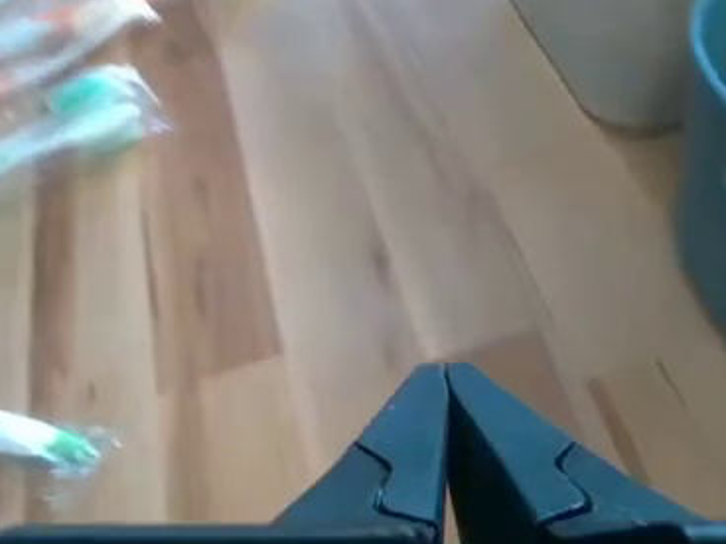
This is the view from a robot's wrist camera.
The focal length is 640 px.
1. Farther one, the point at (715, 251) or the point at (38, 180)? Reply in plain English.
The point at (38, 180), I'd say.
2. Pick the farther one: the point at (214, 125) or the point at (202, 399). Reply in plain English.
The point at (214, 125) is the farther one.
3. Which one is more distant from the lens: the point at (294, 140) or the point at (405, 249)? Reply in plain English.
The point at (294, 140) is deeper.
4. Distance of the point at (290, 113) from the lens? Reply in plain English.
276 millimeters from the camera.
